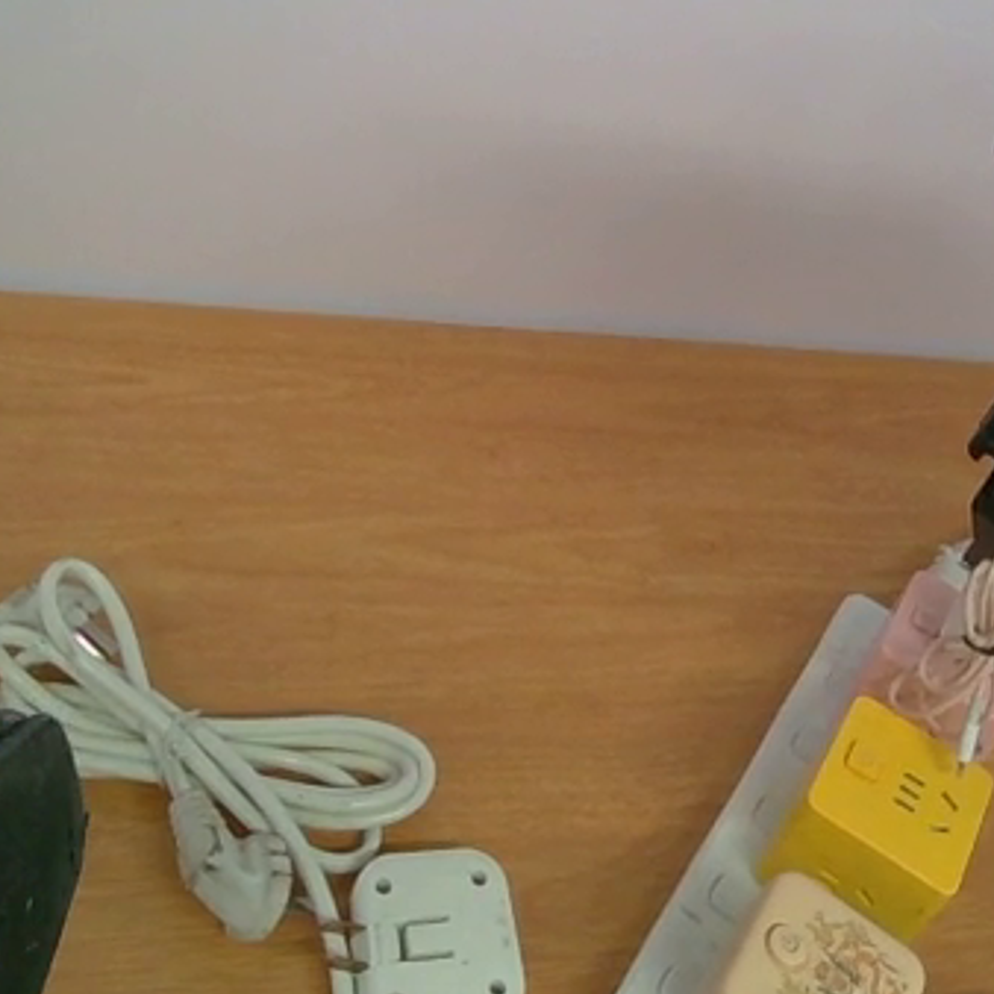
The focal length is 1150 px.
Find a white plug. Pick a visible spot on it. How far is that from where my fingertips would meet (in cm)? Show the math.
Where the fingertips would meet: pixel (613, 784), depth ≈ 9.5 cm
White plug: pixel (433, 927), depth ≈ 40.7 cm
Ahead = object depth − fingertip depth = 40.7 − 9.5 = 31.2 cm
Right of the fingertips ≈ -6.2 cm
Down from the fingertips ≈ 16.2 cm
Straight-line distance = √(ahead² + right² + down²) = √(31.2² + (-6.2)² + 16.2²) = 35.7 cm
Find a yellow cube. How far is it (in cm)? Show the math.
Position in the image: (886, 824)
Edges: (810, 783), (963, 871)
Apparent size = √((963 − 810)² + (871 − 783)²) = 177 px
Physical size ≈ 5.9 cm
Distance = focal length × physical size ÷ apparent size = 1150 × 5.9 ÷ 177 = 38.3 cm
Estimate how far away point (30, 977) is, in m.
0.089
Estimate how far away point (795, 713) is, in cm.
50.8
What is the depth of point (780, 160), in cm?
67.9
